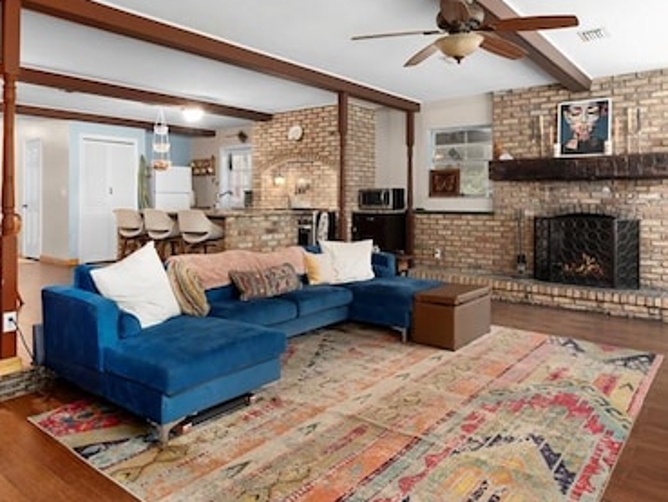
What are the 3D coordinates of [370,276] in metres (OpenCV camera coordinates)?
(0.33, 0.21, 4.90)

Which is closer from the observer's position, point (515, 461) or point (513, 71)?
point (515, 461)

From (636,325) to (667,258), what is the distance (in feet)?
3.66

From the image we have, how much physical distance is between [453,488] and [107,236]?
26.1ft

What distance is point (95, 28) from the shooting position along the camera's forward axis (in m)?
3.89

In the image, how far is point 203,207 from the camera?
10.0 m

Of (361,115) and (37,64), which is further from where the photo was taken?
(361,115)

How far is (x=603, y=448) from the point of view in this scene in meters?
2.63

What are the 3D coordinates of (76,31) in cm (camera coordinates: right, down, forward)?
(-219, -187, 414)

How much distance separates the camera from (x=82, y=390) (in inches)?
127

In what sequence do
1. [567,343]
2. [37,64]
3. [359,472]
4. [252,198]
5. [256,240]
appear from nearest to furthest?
1. [359,472]
2. [567,343]
3. [37,64]
4. [256,240]
5. [252,198]

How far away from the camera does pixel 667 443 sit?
2.71 meters

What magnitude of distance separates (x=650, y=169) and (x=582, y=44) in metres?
1.69

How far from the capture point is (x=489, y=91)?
655 centimetres

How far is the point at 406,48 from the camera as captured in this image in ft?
15.6

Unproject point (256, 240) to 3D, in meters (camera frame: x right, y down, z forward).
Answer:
(-1.01, -0.17, 6.60)

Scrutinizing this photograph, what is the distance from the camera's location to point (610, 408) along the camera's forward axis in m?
3.08

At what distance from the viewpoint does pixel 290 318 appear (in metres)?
4.01

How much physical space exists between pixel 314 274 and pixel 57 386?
217 cm

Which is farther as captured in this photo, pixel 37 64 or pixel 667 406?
pixel 37 64

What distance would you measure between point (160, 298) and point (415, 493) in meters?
1.84

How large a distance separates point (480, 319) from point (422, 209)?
10.4 feet

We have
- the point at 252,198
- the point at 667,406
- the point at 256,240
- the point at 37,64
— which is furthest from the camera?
the point at 252,198
